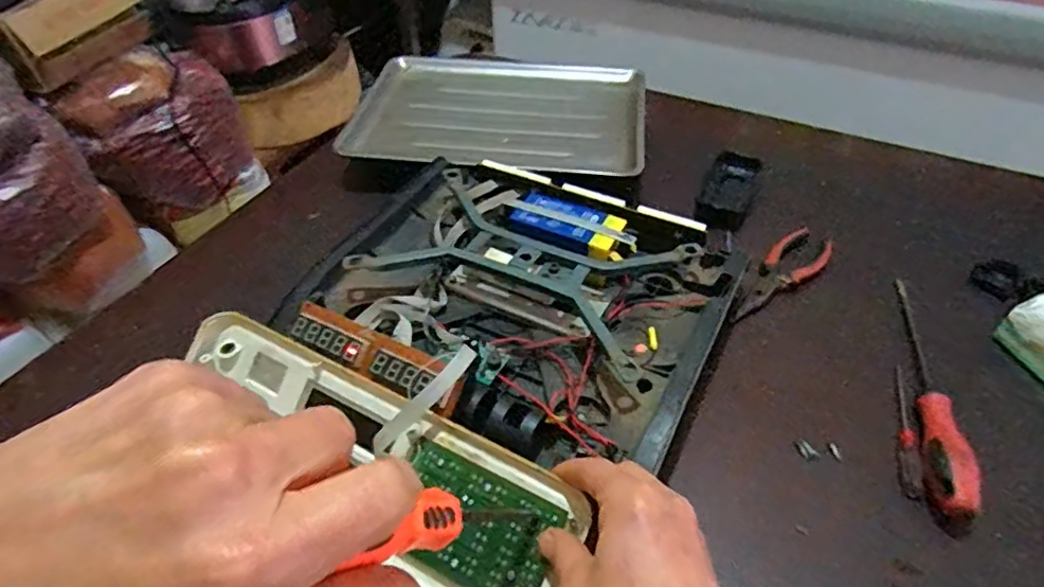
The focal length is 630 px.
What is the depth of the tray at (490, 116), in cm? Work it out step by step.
Edges: (359, 104), (644, 123)
Actual span across the view ~ 34.8 cm
Span in pixels = sqrt((644 - 359)**2 + (123 - 104)**2) = 286 px
Distance = focal length * actual span / span in pixels = 630 * 34.8 / 286 = 76.7 cm
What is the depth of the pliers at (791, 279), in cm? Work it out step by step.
Edges: (738, 304), (834, 249)
Actual span across the view ~ 10.4 cm
Span in pixels = sqrt((834 - 738)**2 + (304 - 249)**2) = 111 px
Distance = focal length * actual span / span in pixels = 630 * 10.4 / 111 = 59.0 cm
